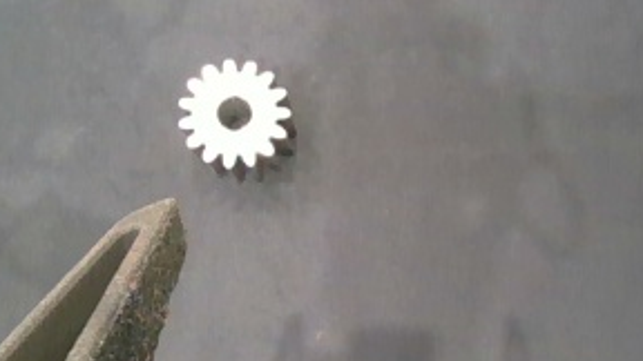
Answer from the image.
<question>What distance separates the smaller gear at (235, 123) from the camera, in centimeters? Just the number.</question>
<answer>34.7</answer>
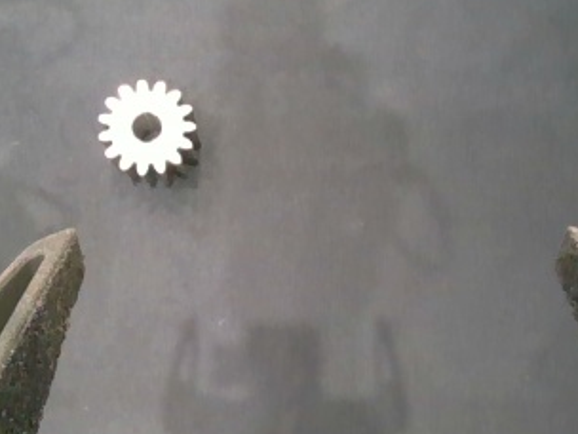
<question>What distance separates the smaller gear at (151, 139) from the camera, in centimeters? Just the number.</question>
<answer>33.6</answer>
